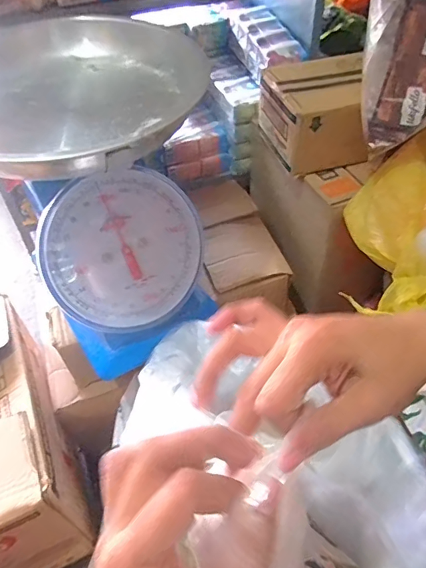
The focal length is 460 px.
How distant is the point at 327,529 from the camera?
1.368 feet

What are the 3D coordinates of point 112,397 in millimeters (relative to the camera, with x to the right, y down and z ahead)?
(-160, 182, 731)

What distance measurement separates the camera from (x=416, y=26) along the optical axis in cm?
47.3

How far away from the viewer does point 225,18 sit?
0.871 metres

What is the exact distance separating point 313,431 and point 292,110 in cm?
49.6

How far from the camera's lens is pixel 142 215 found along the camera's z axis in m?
0.595

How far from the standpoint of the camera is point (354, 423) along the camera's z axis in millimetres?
225

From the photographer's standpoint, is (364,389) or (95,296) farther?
(95,296)

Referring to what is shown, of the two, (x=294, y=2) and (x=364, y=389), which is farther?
(x=294, y=2)

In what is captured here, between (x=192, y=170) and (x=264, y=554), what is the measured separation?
2.460 feet

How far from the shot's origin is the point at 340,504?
42.3 cm

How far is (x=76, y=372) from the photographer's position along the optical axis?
2.391 ft

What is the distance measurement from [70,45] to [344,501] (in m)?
0.612

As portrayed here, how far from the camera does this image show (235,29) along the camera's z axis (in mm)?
857

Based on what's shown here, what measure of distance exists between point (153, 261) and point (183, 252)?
47 mm

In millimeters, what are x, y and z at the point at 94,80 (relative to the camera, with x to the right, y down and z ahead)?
(-147, -252, 571)

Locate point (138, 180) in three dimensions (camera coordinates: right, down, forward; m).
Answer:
(-0.094, -0.131, 0.583)

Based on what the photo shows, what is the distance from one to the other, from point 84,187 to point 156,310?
0.186 meters

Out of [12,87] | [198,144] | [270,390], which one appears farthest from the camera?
[198,144]

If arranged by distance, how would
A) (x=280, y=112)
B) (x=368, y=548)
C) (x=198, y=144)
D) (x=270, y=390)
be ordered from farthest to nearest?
(x=198, y=144) > (x=280, y=112) > (x=368, y=548) > (x=270, y=390)

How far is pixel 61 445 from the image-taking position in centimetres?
69.4

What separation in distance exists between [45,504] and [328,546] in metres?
0.333

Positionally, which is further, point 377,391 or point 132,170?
point 132,170
